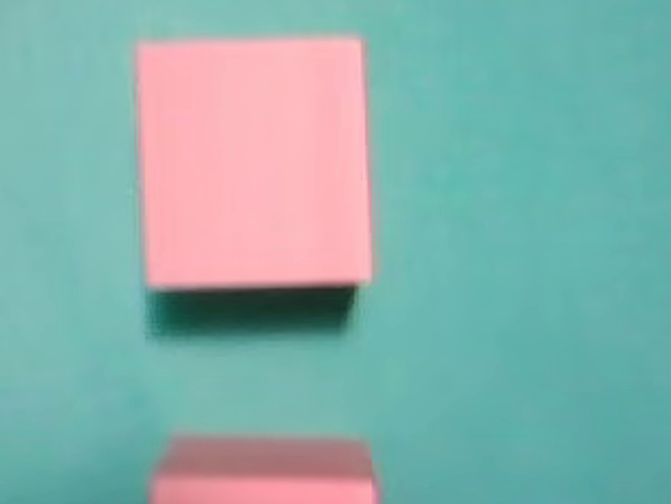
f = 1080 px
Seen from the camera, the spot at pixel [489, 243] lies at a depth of 167 mm.
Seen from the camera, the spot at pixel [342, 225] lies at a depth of 138 mm.
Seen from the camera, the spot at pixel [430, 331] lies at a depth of 167 mm.
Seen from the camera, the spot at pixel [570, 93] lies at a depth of 168 mm.
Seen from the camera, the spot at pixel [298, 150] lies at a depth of 138 mm.
